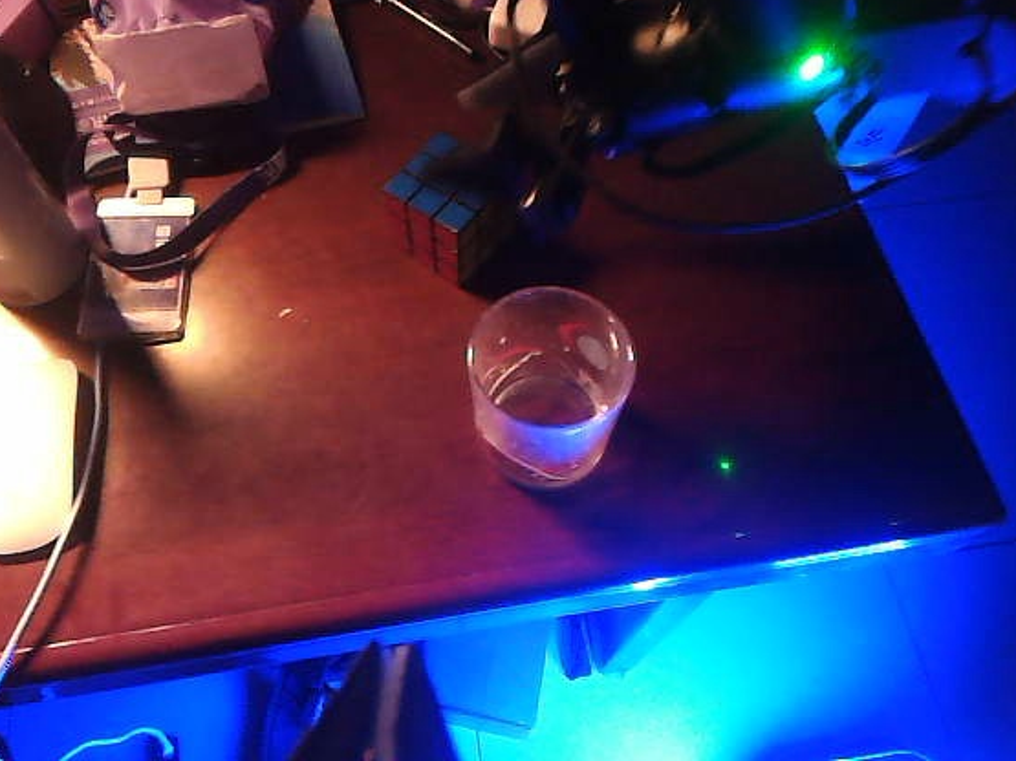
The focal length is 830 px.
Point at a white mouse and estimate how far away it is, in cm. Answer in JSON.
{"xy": [21, 423], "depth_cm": 46.1}
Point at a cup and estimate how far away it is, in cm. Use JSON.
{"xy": [550, 350], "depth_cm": 45.3}
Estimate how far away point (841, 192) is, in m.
0.56
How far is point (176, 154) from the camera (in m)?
0.56
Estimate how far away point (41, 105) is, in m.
0.57
